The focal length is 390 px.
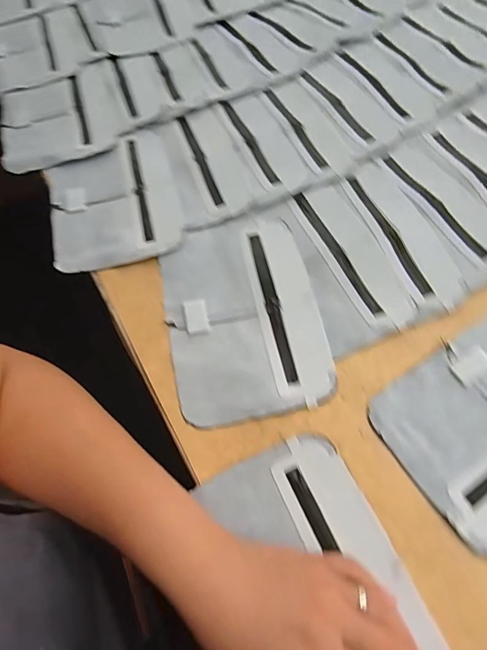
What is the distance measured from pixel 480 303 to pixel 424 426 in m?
0.126

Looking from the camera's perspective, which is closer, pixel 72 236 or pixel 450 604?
pixel 450 604

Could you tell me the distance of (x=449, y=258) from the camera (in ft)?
1.180

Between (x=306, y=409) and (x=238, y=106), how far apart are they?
1.223 feet

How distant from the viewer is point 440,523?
0.271 meters

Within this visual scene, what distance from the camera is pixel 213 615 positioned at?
211mm

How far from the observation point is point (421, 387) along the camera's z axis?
31.5 cm

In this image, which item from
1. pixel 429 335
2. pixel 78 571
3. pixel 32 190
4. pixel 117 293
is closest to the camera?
pixel 78 571

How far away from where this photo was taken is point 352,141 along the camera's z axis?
0.436 metres

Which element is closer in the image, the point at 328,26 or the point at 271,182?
the point at 271,182

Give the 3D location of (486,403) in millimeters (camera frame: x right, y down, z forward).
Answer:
(189, 61, 305)

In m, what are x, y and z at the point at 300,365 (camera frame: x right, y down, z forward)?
(0.047, 0.033, 0.324)

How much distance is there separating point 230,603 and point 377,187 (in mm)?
381

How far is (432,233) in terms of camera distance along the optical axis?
0.373 meters

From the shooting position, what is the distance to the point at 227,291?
359 mm

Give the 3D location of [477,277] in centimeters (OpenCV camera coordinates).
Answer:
(21.1, -4.3, 35.3)

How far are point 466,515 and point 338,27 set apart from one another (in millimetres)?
601

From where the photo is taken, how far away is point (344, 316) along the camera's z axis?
1.127 feet

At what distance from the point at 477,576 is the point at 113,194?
0.444 m

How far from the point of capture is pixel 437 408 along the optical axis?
1.001 feet

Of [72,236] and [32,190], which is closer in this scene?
[72,236]

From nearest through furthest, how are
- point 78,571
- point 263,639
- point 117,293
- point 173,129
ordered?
point 263,639, point 78,571, point 117,293, point 173,129
